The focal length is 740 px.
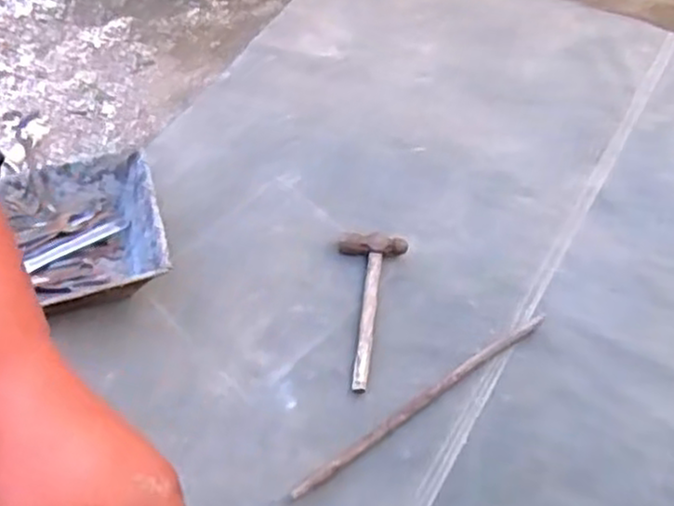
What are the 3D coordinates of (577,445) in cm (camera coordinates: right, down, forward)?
(38.4, 30.8, 121.0)

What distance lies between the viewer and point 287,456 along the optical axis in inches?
45.55

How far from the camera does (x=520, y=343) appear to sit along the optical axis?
4.202ft

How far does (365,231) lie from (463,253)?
186 millimetres

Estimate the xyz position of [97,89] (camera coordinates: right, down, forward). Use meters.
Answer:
(-0.540, -0.367, 1.626)

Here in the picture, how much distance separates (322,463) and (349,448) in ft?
0.16

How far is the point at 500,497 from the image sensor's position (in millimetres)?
1147

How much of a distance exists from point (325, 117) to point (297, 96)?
8.2 cm

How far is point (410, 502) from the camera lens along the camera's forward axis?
3.741 feet

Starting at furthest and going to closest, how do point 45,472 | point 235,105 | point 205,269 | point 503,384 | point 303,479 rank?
point 235,105 → point 205,269 → point 503,384 → point 303,479 → point 45,472

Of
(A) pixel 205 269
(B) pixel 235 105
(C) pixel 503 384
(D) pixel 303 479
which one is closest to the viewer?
(D) pixel 303 479

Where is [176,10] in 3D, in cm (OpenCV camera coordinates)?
(-39.1, -58.7, 176.9)

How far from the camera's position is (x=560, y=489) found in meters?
1.17

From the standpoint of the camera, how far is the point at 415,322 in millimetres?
1292

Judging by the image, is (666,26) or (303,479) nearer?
(303,479)

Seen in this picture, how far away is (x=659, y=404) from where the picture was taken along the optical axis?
1.24m

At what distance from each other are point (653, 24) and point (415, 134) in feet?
1.98

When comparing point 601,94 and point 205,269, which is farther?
point 601,94

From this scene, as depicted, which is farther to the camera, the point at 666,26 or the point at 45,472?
the point at 666,26

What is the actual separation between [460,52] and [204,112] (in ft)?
1.92

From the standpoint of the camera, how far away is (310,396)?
122.2 centimetres

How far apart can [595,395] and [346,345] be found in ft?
1.37

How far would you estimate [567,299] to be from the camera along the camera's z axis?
4.375ft
